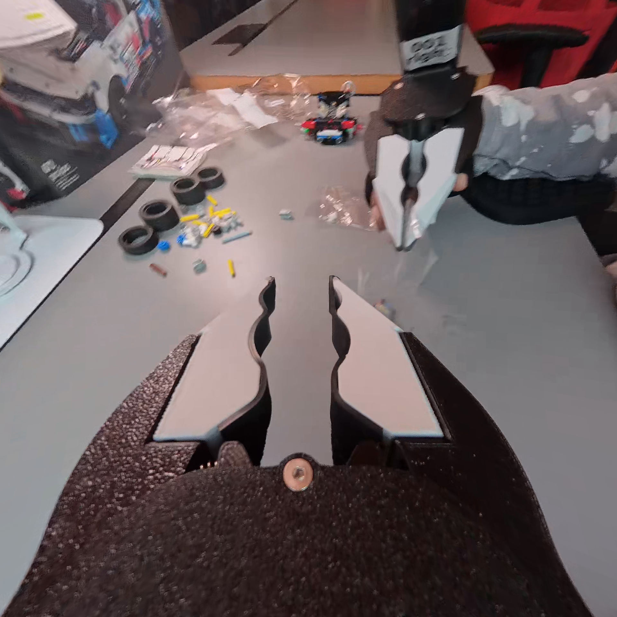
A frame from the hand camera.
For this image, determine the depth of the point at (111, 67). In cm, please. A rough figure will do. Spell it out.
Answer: forty-one centimetres
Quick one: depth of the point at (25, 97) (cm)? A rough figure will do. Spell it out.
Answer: thirty-three centimetres
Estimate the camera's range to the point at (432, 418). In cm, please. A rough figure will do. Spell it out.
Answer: seven centimetres
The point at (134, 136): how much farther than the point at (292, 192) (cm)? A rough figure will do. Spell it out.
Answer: ten centimetres
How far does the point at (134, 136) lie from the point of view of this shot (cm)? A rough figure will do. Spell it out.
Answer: forty-seven centimetres
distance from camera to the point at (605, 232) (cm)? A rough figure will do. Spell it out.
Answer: thirty-five centimetres
